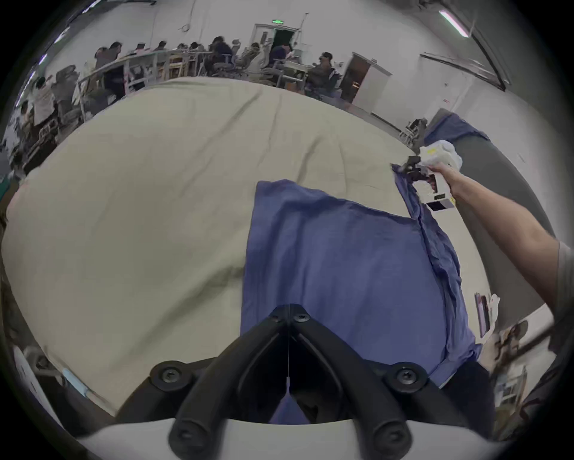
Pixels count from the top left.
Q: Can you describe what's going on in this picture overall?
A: A dark gripper reaches over a table covered in a pale cloth, where a piece of blue-purple fabric is laid out. On the right, a person's arm holds a mostly white handheld device near the fabric. In the background, several people sit around tables in a room with white walls.
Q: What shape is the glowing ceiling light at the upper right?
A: A long, thin strip
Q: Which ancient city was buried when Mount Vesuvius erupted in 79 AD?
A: Pompeii
Q: What is the depth value of the surface at (419, 144)? Reply in plain English.
A: Around 39.7in.
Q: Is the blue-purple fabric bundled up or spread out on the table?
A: It is mostly spread out flat.
Q: The blue long-sleeved shirt at (345, 268) — depth? Reply in plain English.
A: Depth: 8.7in.
